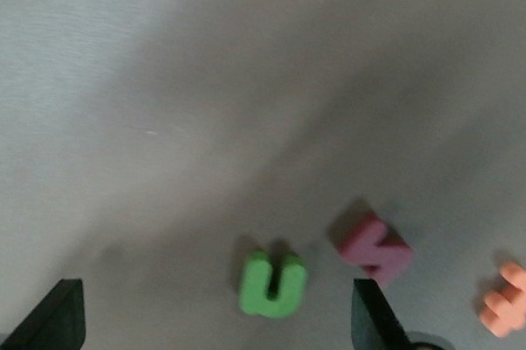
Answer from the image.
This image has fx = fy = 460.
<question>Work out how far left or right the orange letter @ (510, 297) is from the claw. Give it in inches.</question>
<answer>right 5 in</answer>
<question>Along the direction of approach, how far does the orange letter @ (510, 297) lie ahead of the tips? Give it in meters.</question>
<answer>0.03 m</answer>
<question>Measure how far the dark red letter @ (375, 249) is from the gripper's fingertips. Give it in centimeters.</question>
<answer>7 cm</answer>
